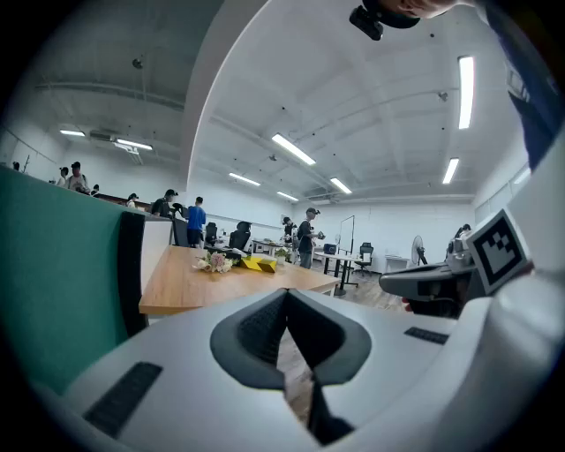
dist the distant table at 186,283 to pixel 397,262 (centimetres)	556
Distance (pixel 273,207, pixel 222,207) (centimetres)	232
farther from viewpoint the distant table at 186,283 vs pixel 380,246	pixel 380,246
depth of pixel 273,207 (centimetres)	626
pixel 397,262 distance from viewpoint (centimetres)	376
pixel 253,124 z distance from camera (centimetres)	283
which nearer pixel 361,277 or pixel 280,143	pixel 280,143
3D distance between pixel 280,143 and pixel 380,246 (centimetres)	476
